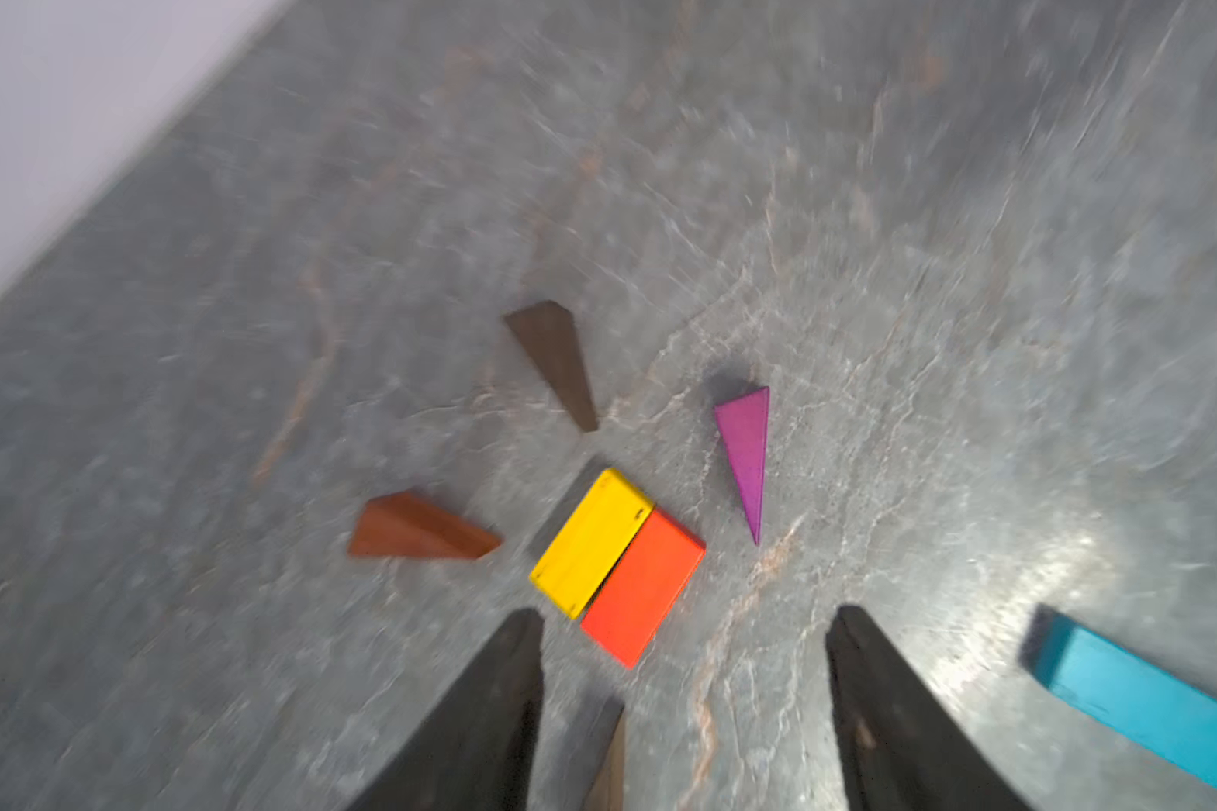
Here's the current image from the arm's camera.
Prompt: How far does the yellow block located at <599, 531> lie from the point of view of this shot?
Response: ~24.4 cm

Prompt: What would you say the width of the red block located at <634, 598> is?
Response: ~3.0 cm

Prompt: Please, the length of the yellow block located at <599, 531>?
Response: ~6.2 cm

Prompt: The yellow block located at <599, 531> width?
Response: ~2.9 cm

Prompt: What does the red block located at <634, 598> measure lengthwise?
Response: ~6.2 cm

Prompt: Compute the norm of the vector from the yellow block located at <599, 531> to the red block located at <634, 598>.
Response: ~3.2 cm

